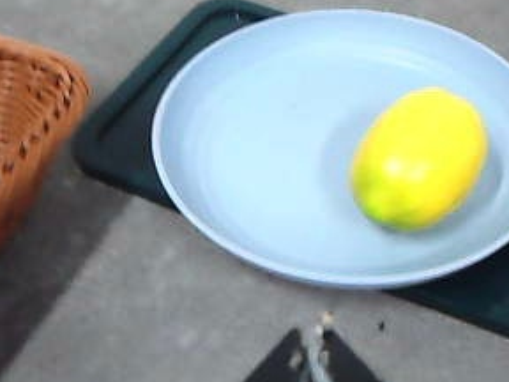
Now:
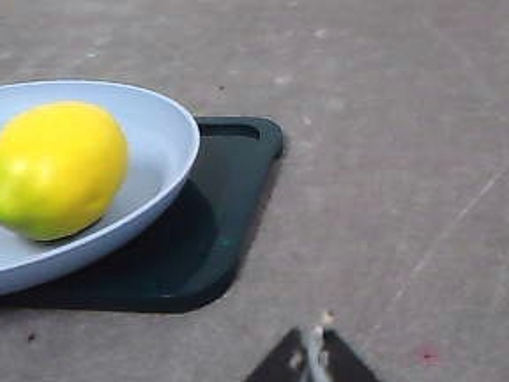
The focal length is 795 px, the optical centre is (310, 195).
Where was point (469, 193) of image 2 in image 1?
out of view
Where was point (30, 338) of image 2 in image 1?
[381, 327]
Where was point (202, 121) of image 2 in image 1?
out of view
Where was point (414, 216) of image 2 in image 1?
out of view
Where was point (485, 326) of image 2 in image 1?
out of view
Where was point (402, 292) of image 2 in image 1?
out of view
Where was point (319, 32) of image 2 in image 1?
out of view
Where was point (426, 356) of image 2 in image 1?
out of view
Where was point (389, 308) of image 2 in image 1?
out of view
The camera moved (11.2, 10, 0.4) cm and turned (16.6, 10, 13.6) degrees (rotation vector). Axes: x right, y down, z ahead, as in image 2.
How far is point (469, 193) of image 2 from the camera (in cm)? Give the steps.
In image 1: out of view, so can't triangulate
Depth ≈ 39.7 cm
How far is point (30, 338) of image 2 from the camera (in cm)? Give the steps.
In image 1: (381, 327)
Lens distortion: small
Without the rotation = (381, 327) rotated by (-16.6, -10, -13.6) degrees = (303, 574)
Disparity in x = 303 − 30 = 273 px
Pixels from centre = 303 − 310 = -7 px
Depth = (focal length × move right − pixels from centre × move ahead) ÷ disparity = (795 × 11.2 − (-7) × 0.4) ÷ 273 = (8904 − (-2.8)) ÷ 273 = 8906.8 ÷ 273 = 32.6 cm
